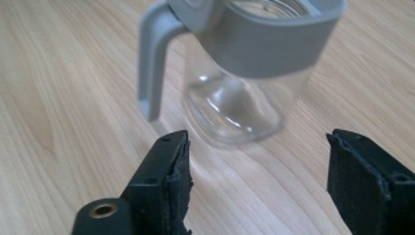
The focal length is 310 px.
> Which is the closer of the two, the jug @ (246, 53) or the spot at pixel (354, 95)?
The jug @ (246, 53) is closest.
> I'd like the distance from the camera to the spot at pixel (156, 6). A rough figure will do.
That's 16 cm.
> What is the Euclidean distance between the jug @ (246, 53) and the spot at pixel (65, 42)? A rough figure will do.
Estimated: 18 cm.
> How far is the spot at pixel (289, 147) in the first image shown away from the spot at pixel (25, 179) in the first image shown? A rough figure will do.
Around 17 cm.
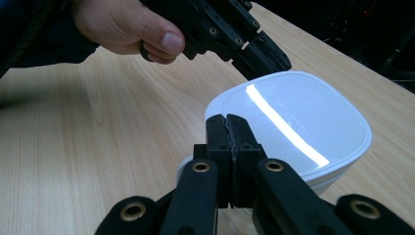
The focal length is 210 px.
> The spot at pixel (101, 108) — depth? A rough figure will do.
The spot at pixel (101, 108) sits about 28 cm away.
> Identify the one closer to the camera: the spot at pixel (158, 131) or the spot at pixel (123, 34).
The spot at pixel (123, 34) sits closer.
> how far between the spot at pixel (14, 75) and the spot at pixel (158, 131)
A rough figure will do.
Just about 24 cm.
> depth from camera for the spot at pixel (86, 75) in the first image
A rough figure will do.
It's roughly 24 cm from the lens.
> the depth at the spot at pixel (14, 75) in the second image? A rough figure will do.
I'd estimate 31 cm.
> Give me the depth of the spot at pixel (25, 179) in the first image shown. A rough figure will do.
Estimated at 18 cm.
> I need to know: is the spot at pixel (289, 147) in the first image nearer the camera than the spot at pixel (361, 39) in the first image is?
yes
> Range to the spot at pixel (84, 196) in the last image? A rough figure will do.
Around 20 cm.
